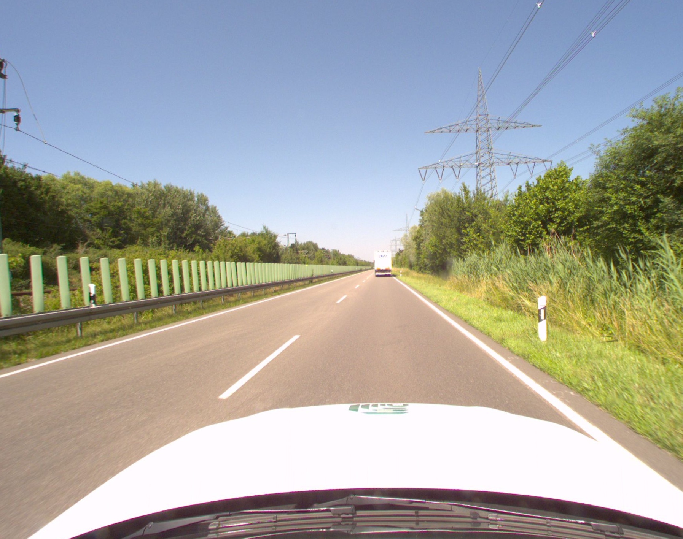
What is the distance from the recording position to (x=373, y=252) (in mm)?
55184

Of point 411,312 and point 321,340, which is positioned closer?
point 321,340

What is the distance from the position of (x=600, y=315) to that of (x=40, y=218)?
55749 mm

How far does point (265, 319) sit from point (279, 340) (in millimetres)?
3724

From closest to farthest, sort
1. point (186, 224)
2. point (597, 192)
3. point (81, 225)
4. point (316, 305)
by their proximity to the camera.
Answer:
point (597, 192) → point (316, 305) → point (81, 225) → point (186, 224)

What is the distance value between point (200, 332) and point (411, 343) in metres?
5.50

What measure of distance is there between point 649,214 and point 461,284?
10553 mm

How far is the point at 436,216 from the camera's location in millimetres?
36483

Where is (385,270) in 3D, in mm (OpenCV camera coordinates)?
(7263, 210, 58695)

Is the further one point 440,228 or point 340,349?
point 440,228

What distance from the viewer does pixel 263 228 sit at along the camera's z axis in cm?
3582

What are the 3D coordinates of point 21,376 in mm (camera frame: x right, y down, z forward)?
(-4782, 1595, 6058)

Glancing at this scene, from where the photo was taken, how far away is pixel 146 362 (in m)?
6.50

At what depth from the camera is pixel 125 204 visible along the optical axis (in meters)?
61.7

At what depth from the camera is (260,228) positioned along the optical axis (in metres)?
35.2

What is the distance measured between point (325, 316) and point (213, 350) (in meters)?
4.55

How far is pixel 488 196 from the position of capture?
2744 centimetres

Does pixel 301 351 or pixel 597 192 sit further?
pixel 597 192

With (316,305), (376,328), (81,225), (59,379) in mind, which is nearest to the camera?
(59,379)

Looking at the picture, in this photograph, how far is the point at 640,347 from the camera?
5760 millimetres

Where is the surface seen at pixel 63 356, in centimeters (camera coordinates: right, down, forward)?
(-508, 159, 734)

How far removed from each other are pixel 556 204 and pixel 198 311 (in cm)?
1527

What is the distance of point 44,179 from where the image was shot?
197 ft
